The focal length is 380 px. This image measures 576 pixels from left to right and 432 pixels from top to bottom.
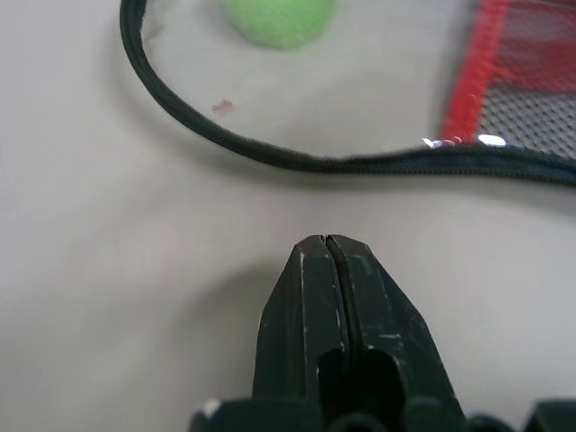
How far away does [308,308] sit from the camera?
0.065 meters

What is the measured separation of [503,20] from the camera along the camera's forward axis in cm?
14.9

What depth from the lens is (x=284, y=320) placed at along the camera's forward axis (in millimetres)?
68

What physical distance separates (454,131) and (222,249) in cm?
8.6

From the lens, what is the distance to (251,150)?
12.0 centimetres

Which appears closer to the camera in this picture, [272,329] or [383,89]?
[272,329]

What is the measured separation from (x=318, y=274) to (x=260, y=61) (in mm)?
104

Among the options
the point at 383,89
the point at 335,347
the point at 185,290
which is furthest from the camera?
the point at 383,89

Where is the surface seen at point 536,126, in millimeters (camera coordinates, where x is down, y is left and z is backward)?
(-31, -84, -126)

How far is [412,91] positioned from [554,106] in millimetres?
49

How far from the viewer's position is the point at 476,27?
15.0cm

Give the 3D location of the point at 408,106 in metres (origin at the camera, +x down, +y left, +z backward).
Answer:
(-0.039, -0.043, -0.134)

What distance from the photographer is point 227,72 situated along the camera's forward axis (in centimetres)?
14.4

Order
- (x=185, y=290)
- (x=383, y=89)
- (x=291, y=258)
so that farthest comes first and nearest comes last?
(x=383, y=89) → (x=185, y=290) → (x=291, y=258)

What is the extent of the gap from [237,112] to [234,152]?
0.019 meters

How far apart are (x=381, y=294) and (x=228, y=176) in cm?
7.0

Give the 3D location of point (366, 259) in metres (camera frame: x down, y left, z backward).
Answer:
(0.009, -0.016, -0.076)

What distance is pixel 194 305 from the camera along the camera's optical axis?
0.103 metres

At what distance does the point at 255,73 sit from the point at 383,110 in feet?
0.163

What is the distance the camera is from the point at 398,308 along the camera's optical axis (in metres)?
0.067

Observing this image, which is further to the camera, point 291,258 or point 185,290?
point 185,290

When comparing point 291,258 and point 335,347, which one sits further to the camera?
point 291,258

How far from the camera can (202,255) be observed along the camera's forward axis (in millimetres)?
110
